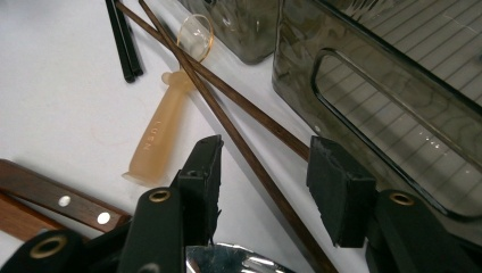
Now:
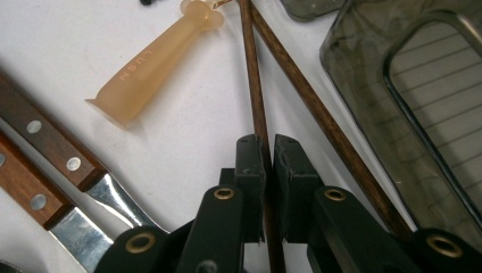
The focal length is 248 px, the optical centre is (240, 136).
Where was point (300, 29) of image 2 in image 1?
[254, 69]
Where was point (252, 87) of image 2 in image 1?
[228, 124]
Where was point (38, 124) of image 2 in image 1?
[67, 198]
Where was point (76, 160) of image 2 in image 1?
[106, 215]
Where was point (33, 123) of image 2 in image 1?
[62, 199]
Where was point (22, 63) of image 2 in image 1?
[44, 152]
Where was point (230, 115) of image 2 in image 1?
hidden
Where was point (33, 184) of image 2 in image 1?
hidden
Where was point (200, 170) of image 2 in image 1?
hidden
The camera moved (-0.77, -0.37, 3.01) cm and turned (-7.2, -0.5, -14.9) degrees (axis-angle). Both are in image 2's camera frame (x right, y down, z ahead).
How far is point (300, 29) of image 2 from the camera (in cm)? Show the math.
Match in image 1: (254, 69)
Lens distortion: small
Without the rotation = (254, 69) rotated by (7.2, 0.5, 14.9) degrees = (278, 41)
Parallax in x = 278 - 300 = -22 px
Pixels from centre = 278 - 240 = 38 px
Depth = (focal length * move right - pixels from centre * move ahead) / parallax = (248 * (-0.77) - 38 * 3.01) / (-22) = (-190.96 - 114.38) / (-22) = -305.34 / (-22) = 13.9 cm
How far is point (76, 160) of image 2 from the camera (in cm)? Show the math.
Match in image 1: (106, 215)
Lens distortion: small
Without the rotation = (106, 215) rotated by (7.2, 0.5, 14.9) degrees = (100, 147)
Parallax in x = 100 - 76 = 24 px
Pixels from centre = 100 - 240 = -140 px
Depth = (focal length * move right - pixels from centre * move ahead) / parallax = (248 * (-0.77) - (-140) * 3.01) / 24 = (-190.96 - (-421.4)) / 24 = 230.44 / 24 = 9.6 cm
